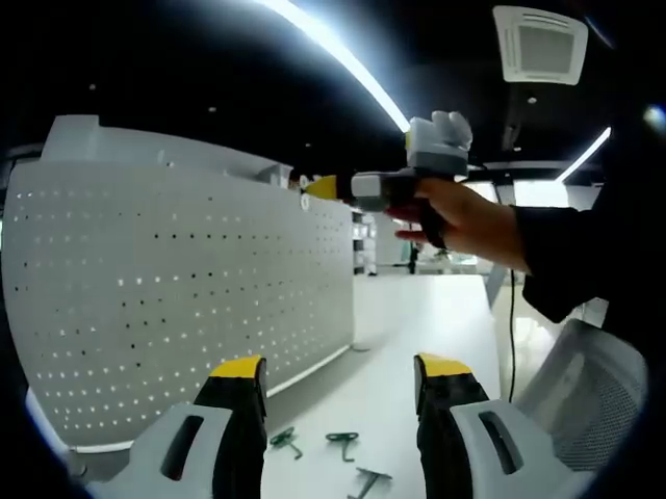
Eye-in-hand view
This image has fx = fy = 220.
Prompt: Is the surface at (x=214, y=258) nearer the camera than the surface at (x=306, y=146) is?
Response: yes

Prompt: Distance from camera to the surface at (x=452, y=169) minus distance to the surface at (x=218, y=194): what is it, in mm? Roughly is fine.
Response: -85 millimetres

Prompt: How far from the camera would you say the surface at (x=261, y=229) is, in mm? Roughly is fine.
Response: 340 millimetres

